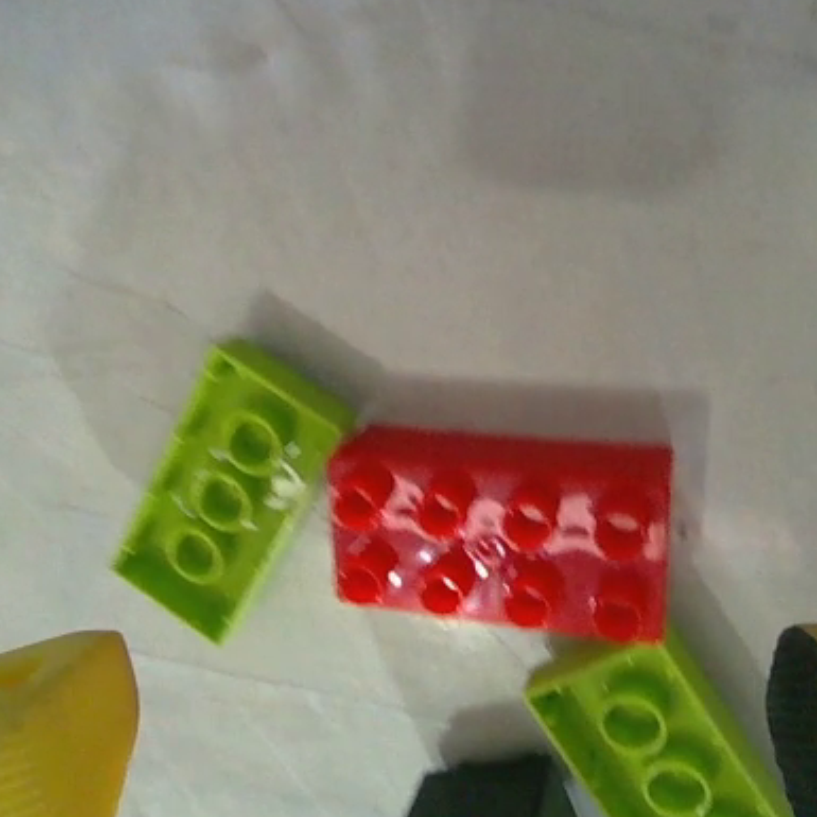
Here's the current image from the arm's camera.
Q: To move the view from the black lego cube at [480, 813] over to the lime-green brick at [259, 431], should the frame pan left or right?
A. right
B. left
A: B
Q: If a tracker's offset is estimated x minus true x (rightward positive), and it put the estimate on the black lego cube at [480, 813] when the truth was the lime-green brick at [259, 431], is the offset positive or negative?
A. positive
B. negative
A: A
